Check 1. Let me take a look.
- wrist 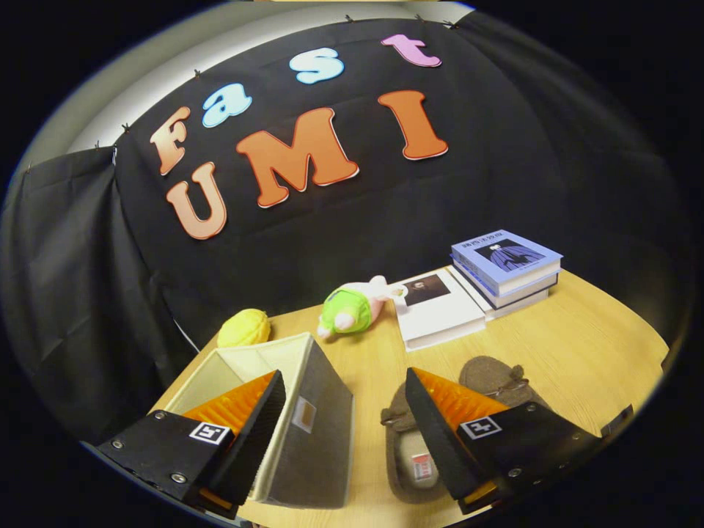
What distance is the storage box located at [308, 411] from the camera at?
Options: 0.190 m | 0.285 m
0.190 m

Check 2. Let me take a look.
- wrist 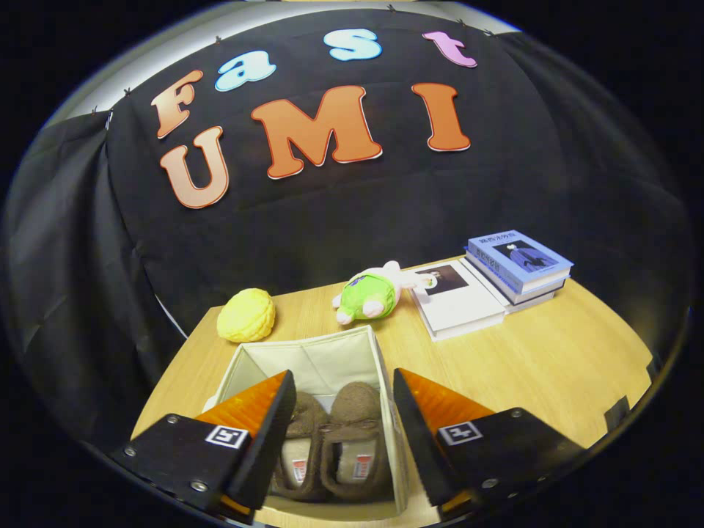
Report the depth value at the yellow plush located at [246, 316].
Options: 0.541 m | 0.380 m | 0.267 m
0.541 m

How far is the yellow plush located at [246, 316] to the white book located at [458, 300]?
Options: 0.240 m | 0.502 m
0.502 m

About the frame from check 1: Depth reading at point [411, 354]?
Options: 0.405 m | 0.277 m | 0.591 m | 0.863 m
0.405 m

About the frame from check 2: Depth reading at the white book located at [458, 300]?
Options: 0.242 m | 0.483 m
0.483 m

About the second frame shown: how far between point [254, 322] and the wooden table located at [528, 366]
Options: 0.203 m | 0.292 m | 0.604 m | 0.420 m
0.604 m

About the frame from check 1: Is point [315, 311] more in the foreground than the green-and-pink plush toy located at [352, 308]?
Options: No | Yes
No

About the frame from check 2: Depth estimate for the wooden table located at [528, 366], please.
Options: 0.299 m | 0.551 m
0.299 m

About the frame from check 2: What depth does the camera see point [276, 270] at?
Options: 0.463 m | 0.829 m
0.829 m

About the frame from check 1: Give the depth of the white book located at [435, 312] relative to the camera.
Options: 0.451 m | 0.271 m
0.451 m

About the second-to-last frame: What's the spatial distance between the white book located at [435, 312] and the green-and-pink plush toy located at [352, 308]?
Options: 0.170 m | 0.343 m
0.170 m

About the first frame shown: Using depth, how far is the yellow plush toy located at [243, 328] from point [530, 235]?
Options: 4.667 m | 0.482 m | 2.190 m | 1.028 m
1.028 m

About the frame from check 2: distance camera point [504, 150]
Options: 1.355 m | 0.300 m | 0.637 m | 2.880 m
0.637 m

